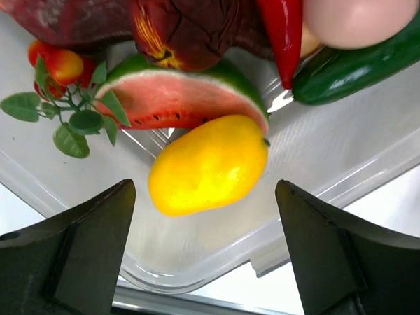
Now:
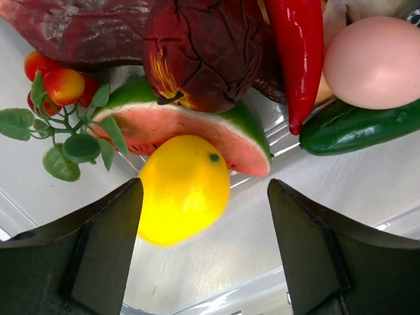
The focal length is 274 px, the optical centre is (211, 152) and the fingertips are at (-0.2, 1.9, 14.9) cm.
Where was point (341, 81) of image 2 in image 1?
[323, 25]
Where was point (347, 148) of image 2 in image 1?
[339, 93]
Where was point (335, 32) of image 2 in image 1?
out of view
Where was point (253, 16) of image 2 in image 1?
out of view
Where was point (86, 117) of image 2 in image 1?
[88, 95]
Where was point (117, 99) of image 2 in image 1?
[115, 74]
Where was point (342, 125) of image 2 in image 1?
[331, 71]
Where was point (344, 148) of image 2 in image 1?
[336, 95]
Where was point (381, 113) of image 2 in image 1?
[367, 53]
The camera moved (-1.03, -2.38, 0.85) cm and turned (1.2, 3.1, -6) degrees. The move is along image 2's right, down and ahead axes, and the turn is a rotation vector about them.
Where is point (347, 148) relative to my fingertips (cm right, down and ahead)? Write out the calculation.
In image 1: (339, 93)
Lens distortion: small
Corrected for the turn = (339, 93) rotated by (-1.2, -3.1, 6) degrees = (326, 113)
Shift in y = 113 - 148 = -35 px
Pixels from centre = 113 - 152 = -39 px
Depth = (focal length * move down - pixels from centre * move ahead) / shift = (274 * (-2.38) - (-39) * 0.85) / (-35) = (-652.12 - (-33.15)) / (-35) = -618.97 / (-35) = 17.7 cm
Right of the camera = (x - centre x) * depth / focal length = (347 - 211) * 17.7 / 274 = 8.8 cm
Down from the camera = (y - centre y) * depth / focal length = (148 - 152) * 17.7 / 274 = -0.3 cm
From the fingertips = (right, down, depth) - fingertips = (8.8, -0.3, 17.7) - (-0.2, 1.9, 14.9) = (9.0, -2.2, 2.8) cm
If I closed now, would that point be between the fingertips? no
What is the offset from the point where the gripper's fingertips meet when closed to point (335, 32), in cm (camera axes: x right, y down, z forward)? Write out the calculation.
In image 1: out of view, so can't triangulate
Estimated depth ~ 15.2 cm
Right of the camera = (x - centre x) * depth / focal length = (335 - 211) * 15.2 / 274 = 6.9 cm
Down from the camera = (y - centre y) * depth / focal length = (32 - 152) * 15.2 / 274 = -6.7 cm
From the fingertips = (right, down, depth) - fingertips = (6.9, -6.7, 15.2) - (-0.2, 1.9, 14.9) = (7.1, -8.6, 0.3) cm
If I closed now, would that point be between the fingertips? no
